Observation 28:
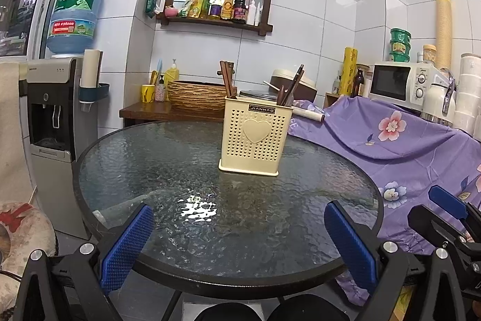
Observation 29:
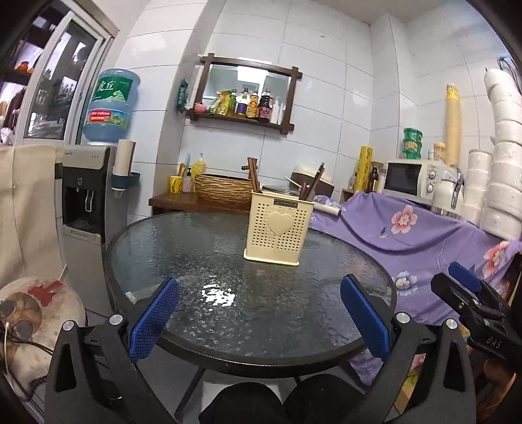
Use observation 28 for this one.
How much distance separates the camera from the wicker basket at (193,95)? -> Roughly 97.0 centimetres.
